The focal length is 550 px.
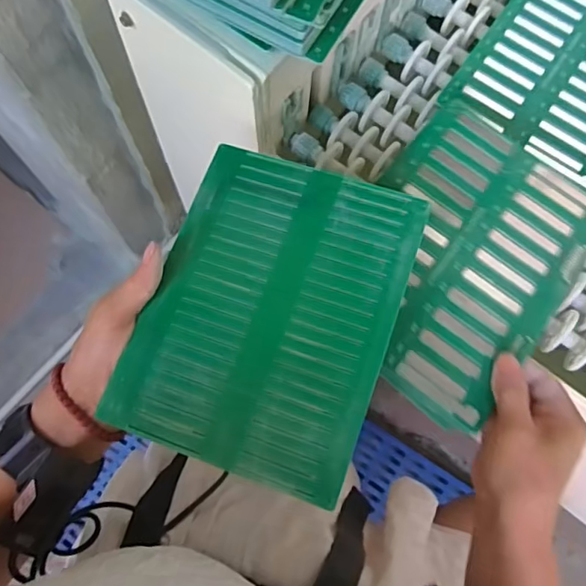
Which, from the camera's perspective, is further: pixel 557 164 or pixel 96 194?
pixel 96 194

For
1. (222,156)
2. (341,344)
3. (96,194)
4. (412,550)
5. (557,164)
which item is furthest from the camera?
(96,194)

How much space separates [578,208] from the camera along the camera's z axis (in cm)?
42.7

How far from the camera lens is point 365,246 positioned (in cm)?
36.7

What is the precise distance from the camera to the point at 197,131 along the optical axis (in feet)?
2.05

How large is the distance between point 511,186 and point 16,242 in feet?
6.51

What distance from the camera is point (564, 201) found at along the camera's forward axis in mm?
428

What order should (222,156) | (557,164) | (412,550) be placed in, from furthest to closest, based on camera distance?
(412,550)
(557,164)
(222,156)

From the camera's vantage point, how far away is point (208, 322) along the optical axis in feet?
1.17

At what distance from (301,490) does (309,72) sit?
315mm

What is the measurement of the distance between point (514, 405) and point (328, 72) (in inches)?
12.14

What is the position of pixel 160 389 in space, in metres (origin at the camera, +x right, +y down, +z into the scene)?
(-0.083, 0.061, 0.344)

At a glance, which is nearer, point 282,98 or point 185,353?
point 185,353

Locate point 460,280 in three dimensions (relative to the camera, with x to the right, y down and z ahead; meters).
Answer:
(0.125, -0.009, 0.408)

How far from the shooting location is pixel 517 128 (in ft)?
1.57

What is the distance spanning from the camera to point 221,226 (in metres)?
0.38

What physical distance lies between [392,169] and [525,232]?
0.372ft

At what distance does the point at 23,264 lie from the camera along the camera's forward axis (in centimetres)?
204.4

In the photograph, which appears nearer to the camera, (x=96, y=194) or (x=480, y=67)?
(x=480, y=67)

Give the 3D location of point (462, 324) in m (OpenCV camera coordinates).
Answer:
(0.124, 0.023, 0.400)

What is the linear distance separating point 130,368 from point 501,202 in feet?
0.98

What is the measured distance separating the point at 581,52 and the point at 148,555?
21.52 inches

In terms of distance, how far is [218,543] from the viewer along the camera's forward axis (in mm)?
444
